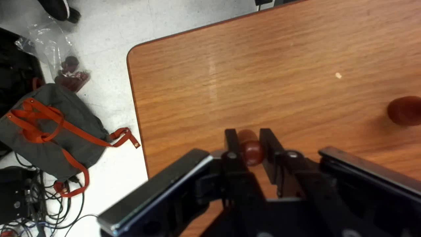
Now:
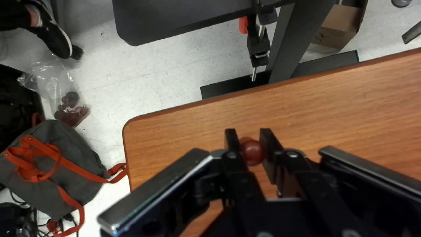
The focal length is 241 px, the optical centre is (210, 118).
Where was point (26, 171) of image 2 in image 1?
[30, 133]
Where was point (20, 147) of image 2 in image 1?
[23, 109]
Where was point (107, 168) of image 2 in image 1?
[109, 133]
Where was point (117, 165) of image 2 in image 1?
[119, 130]
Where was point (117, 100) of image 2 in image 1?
[117, 65]
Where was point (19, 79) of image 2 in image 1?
[16, 43]
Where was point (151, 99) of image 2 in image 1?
hidden
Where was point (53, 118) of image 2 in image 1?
[53, 82]
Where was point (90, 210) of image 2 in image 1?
[95, 173]
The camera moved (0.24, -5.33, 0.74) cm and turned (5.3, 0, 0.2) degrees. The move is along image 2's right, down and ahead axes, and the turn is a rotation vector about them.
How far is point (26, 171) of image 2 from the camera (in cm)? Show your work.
In image 1: (30, 133)
Lens distortion: small
With the camera's turn undone = (30, 133) rotated by (-5.3, 0, -0.2) degrees = (28, 156)
Shift in y = 156 − 171 = -15 px
Pixels from centre = 156 − 118 = 38 px
Depth = (focal length × move down − pixels from centre × move ahead) ÷ shift = (241 × (-5.33) − 38 × 0.74) ÷ (-15) = (-1284.53 − 28.12) ÷ (-15) = -1312.65 ÷ (-15) = 87.5 cm
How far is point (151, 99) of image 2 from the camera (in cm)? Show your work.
In image 1: hidden, so can't triangulate
Depth ≈ 105.3 cm
